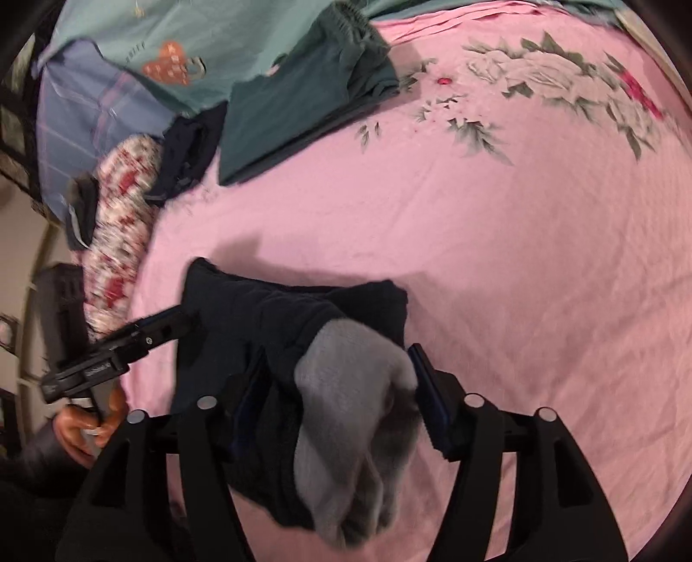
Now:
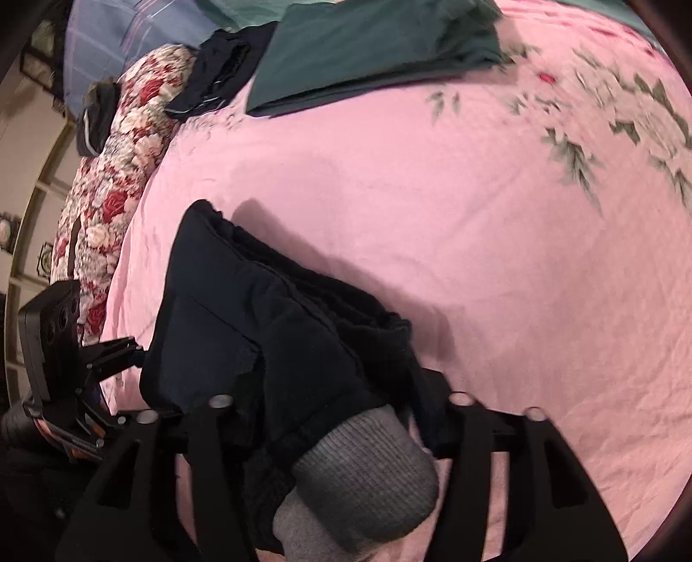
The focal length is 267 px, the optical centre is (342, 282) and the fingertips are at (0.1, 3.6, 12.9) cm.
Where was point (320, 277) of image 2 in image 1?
[303, 286]
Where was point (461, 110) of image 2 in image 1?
[381, 134]
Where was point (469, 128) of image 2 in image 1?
[390, 145]
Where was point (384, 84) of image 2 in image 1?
[322, 132]
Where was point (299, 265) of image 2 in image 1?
[287, 285]
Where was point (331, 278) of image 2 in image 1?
[314, 286]
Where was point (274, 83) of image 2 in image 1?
[236, 154]
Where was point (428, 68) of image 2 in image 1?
[349, 110]
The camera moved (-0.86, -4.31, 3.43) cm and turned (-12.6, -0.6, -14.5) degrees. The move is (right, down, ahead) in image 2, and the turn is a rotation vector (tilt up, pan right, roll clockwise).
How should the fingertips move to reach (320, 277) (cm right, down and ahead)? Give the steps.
Match in image 1: (303, 286)
Lens distortion: small
Corrected for the turn = (303, 286) rotated by (12.6, 0.6, 14.5) degrees = (313, 217)
Disparity in y = 217 - 277 = -60 px
Pixels from centre = 217 - 282 = -65 px
Depth = (focal length × move down - pixels from centre × move ahead) / disparity = (267 × (-4.31) - (-65) × 3.43) / (-60) = (-1150.77 - (-222.95)) / (-60) = -927.82 / (-60) = 15.5 cm
Right of the camera = (x - centre x) × depth / focal length = (320 - 342) × 15.5 / 267 = -1.3 cm
Down from the camera = (y - centre y) × depth / focal length = (277 - 282) × 15.5 / 267 = -0.3 cm
From the fingertips = (right, down, depth) - fingertips = (-1.3, -0.3, 15.5) - (0.1, 3.6, 12.9) = (-1.4, -3.9, 2.6) cm
Between the fingers? no
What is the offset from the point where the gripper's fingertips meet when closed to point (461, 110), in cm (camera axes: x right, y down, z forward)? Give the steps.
Match in image 1: (381, 134)
Lens distortion: too large to triangulate
Depth ≈ 15.2 cm
Right of the camera ≈ 8.7 cm
Down from the camera ≈ -12.6 cm
From the fingertips = (right, down, depth) - fingertips = (8.7, -12.6, 15.2) - (0.1, 3.6, 12.9) = (8.6, -16.2, 2.3) cm
Between the fingers? no
